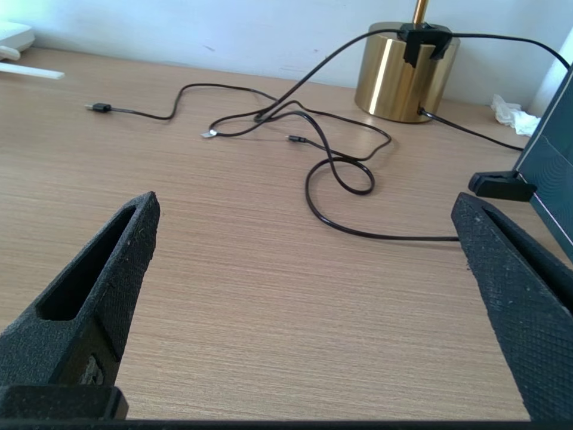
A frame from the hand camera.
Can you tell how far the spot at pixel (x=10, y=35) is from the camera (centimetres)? The depth is 53.6 cm.
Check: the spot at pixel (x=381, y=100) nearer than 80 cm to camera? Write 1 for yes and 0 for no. 1
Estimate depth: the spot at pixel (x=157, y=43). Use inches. Around 23.6 in.
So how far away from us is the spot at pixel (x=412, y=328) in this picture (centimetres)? Depth: 26.7 cm.
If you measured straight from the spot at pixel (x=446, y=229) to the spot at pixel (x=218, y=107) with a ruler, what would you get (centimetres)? Just about 32.1 cm.
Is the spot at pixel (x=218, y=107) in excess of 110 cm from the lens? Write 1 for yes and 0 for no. 0
